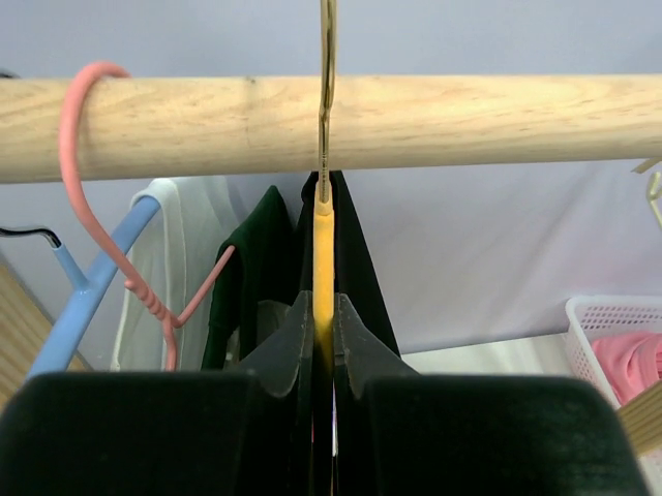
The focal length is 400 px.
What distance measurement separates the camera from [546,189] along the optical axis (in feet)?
1.561

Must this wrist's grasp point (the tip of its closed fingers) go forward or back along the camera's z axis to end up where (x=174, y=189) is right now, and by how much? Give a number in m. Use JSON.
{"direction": "forward", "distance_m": 0.075}

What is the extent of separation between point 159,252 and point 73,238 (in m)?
0.283

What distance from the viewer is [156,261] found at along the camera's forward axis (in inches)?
8.58

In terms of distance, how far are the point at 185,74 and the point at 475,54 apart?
243 mm

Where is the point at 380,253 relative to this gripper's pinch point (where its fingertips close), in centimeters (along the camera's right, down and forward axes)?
(6.2, -1.7, 36.0)

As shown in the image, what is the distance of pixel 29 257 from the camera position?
1.419ft

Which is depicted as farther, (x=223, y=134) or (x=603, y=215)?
(x=603, y=215)

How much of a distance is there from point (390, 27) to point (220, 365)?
28.4 centimetres

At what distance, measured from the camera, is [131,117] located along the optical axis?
10.5 centimetres

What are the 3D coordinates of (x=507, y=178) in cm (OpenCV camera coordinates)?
(19.7, -8.3, 45.3)

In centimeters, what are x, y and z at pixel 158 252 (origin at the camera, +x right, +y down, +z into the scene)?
(-9.4, 0.0, 21.8)

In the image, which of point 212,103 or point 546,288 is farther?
point 546,288

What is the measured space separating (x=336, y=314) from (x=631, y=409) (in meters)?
0.492

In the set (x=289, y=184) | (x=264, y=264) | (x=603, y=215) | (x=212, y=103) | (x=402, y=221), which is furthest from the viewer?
(x=603, y=215)

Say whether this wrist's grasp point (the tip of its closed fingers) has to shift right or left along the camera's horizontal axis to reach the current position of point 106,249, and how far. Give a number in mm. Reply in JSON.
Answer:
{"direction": "left", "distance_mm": 67}

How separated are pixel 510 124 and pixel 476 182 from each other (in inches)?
13.68

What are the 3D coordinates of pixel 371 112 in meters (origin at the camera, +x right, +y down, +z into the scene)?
(0.011, -0.040, 0.114)

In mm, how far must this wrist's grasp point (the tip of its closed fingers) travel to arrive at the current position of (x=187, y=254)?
119

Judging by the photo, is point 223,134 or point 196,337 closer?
point 223,134

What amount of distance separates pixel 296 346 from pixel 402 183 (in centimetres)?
36.4

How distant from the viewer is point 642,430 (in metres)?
0.433

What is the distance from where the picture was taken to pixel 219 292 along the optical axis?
254 mm

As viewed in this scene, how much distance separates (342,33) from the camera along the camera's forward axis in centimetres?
31.5

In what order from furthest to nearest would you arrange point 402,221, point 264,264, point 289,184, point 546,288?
point 546,288, point 402,221, point 289,184, point 264,264

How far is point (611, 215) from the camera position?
1.751ft

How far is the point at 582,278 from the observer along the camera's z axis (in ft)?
2.080
